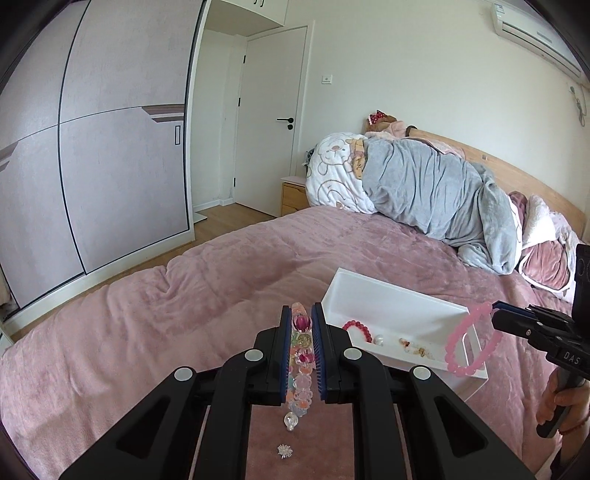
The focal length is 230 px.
Let me know the depth of the white tray located at (387,295). (Unit: inches) Tell me briefly. Approximately 15.9 in.
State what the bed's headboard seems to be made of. The headboard seems to be made of light-colored wood.
Estimate the extra distance from the camera to the surface at (154,247) compared with the pink blanket located at (166,314). (Unit: inches) Tell me briefly. 43.1 in, approximately.
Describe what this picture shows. A black gripper holds a beaded bracelet over a pink-covered bed in a bedroom, while another hand-held gripper at the right holds a pink bracelet near a white box of jewelry.
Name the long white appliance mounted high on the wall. air conditioner
